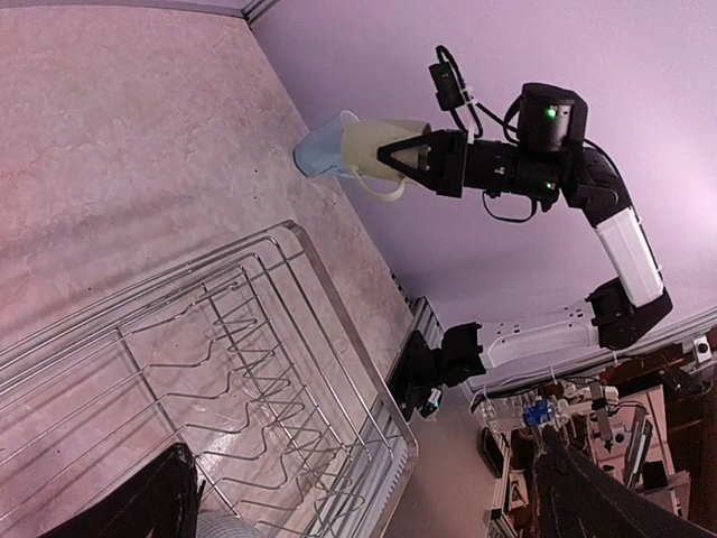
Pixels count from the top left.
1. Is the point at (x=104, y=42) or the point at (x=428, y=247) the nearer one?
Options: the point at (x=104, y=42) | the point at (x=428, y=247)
the point at (x=104, y=42)
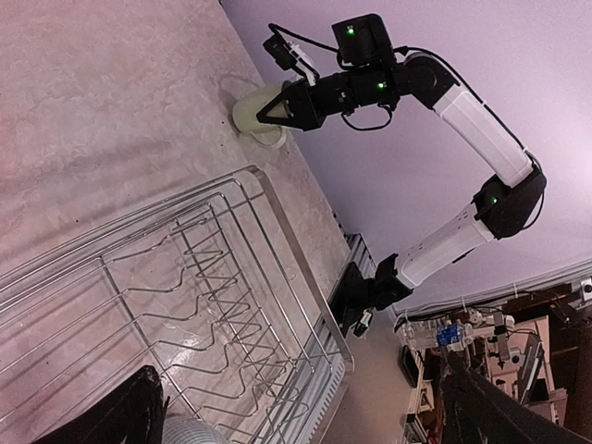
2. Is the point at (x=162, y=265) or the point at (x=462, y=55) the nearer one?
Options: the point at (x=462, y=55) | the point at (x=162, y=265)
the point at (x=162, y=265)
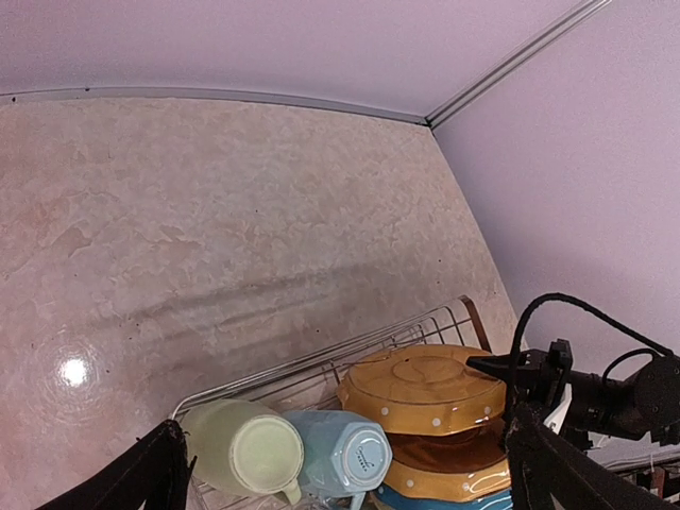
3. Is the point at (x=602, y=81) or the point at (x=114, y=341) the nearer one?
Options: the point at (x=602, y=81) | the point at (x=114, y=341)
the point at (x=114, y=341)
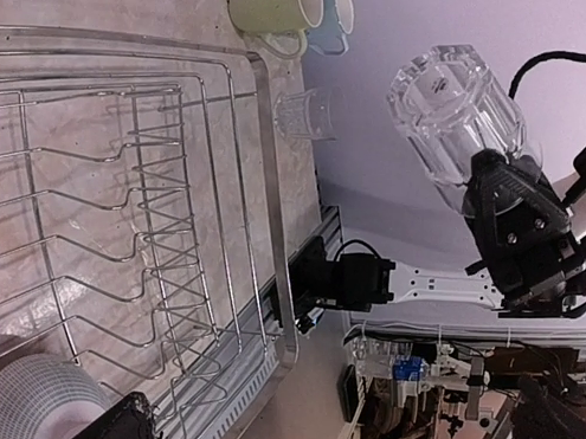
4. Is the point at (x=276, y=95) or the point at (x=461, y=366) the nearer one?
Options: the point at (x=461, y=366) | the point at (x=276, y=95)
the point at (x=276, y=95)
